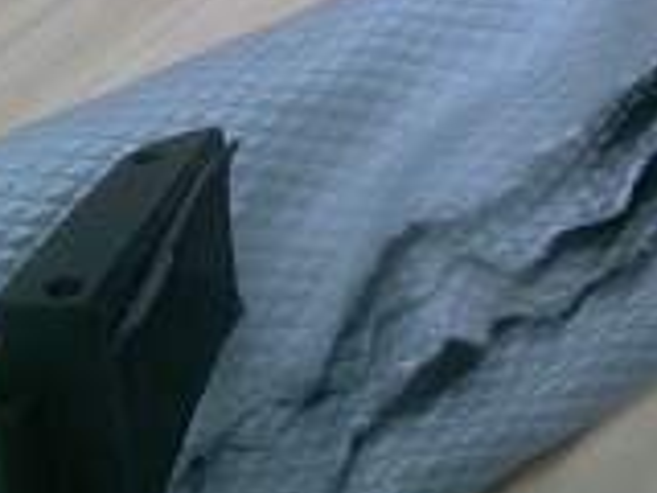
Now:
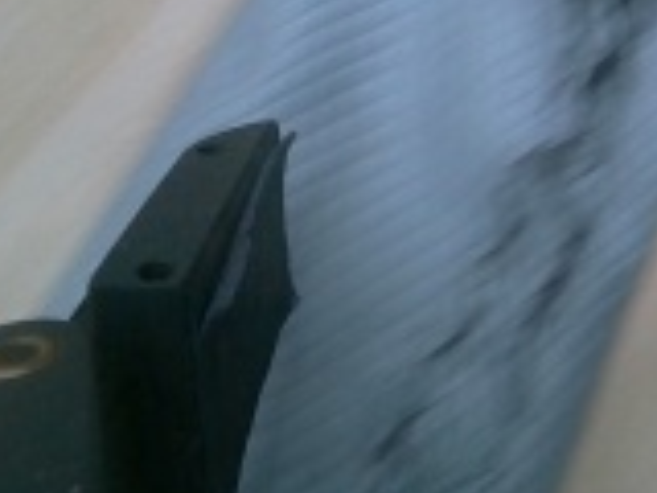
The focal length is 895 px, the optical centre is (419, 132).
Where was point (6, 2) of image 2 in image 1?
[132, 39]
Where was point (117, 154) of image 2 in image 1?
hidden
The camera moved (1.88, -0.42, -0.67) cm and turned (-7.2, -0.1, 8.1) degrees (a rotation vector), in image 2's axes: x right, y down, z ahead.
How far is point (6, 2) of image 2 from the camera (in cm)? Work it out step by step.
In image 1: (132, 39)
Lens distortion: small
Corrected for the turn = (132, 39) rotated by (7.2, 0.1, -8.1) degrees = (110, -34)
Disparity in x = 110 - 6 = 104 px
Pixels from centre = 110 - 419 = -309 px
Depth = (focal length · move right - pixels from centre · move ahead) / disparity = (895 · 1.88 - (-309) · (-0.67)) / 104 = (1682.6 - 207.03) / 104 = 1475.57 / 104 = 14.2 cm
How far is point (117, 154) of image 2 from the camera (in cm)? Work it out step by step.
In image 1: hidden, so can't triangulate
Depth by eye ≈ 13.1 cm
